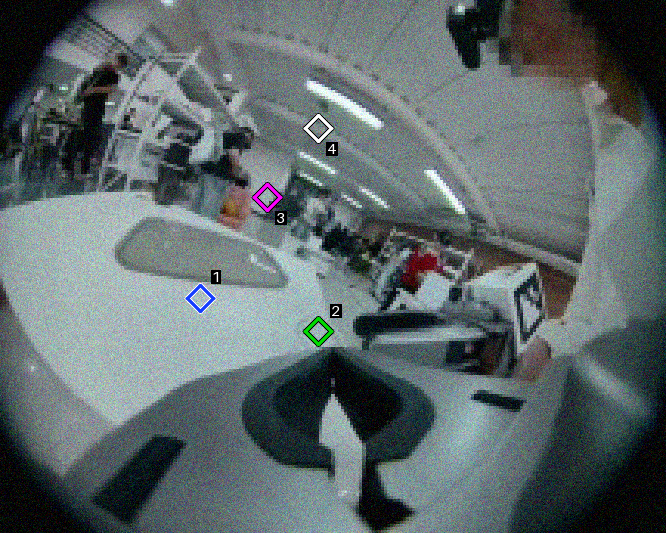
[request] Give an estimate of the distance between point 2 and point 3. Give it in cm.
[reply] 573 centimetres
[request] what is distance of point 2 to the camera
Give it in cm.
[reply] 29 centimetres
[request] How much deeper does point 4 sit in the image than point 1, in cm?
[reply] 269 centimetres
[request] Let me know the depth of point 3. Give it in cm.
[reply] 492 centimetres
